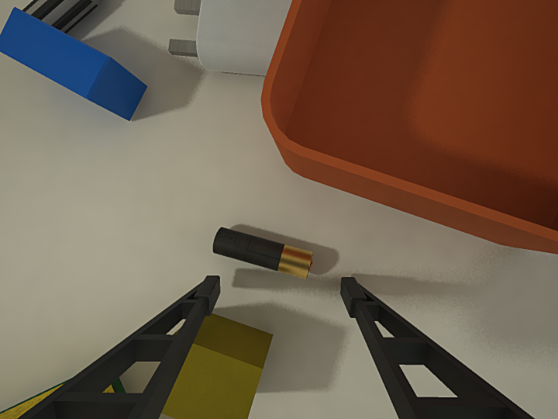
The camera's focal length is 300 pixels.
Next: the battery seen at (263, 252) or the block seen at (219, 372), which is closer to the camera? Answer in a sentence.
Answer: The block is closer.
What depth does the camera see the charger seen at (232, 33) at? Use millimeters. Tell me briefly.
Answer: Approximately 143 mm.
Can you tell how far the spot at (229, 112) is from the camera? Use millimeters. Answer in a sentence.
Answer: Its depth is about 168 mm.
How much distance separates the camera from the spot at (269, 216)? Use millimeters. Tell me briefly.
Answer: Roughly 164 mm from the viewpoint.
Looking at this photo, what's the depth of the spot at (352, 55)? Use millimeters. Tell me briefly.
Answer: Roughly 158 mm from the viewpoint.
Which is nearer to the camera, would you say: the spot at (8, 288) or the spot at (419, 174)? Answer in a sentence.
Answer: The closer one is the spot at (419, 174).
Between the charger seen at (232, 33) and the battery seen at (263, 252), what's the distance? Use millimeters. Answer in a sentence.
Answer: I get 106 mm.
Give me the depth of the spot at (454, 147). Use millimeters. Answer in a sentence.
Answer: That's 152 mm.
